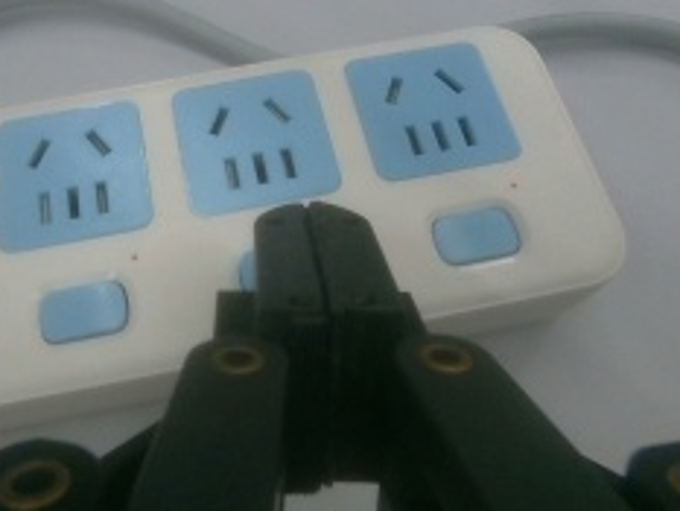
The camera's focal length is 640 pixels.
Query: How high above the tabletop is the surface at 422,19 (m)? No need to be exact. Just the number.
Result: 0.00
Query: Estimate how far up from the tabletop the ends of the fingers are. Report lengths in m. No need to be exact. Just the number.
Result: 0.05
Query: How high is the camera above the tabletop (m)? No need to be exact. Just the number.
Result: 0.15
